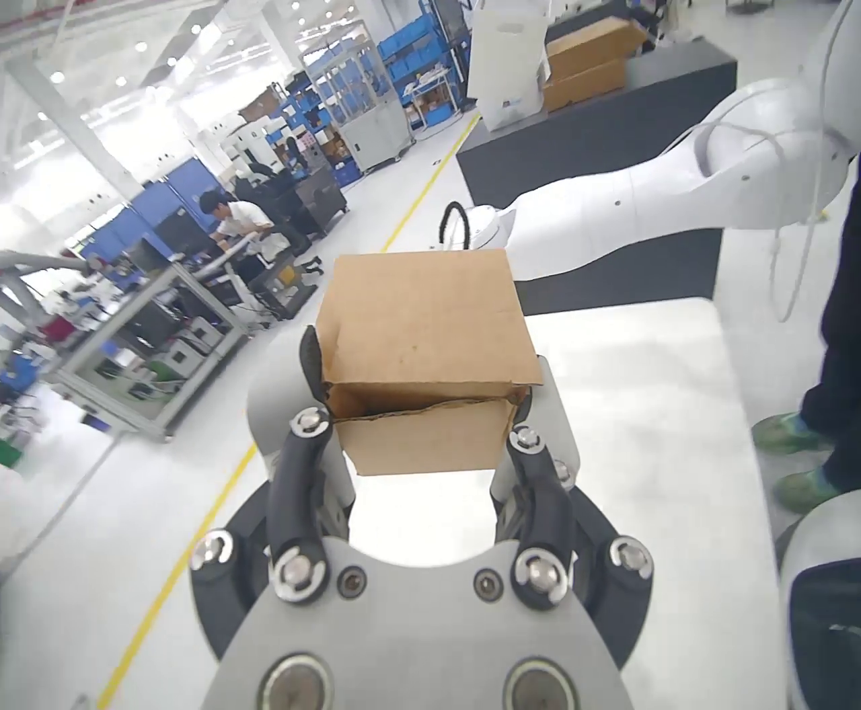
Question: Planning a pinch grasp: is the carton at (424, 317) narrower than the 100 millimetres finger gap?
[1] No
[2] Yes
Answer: [2]

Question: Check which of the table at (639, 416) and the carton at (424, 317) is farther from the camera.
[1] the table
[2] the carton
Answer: [1]

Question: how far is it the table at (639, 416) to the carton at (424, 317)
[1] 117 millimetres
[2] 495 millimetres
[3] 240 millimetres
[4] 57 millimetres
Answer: [2]

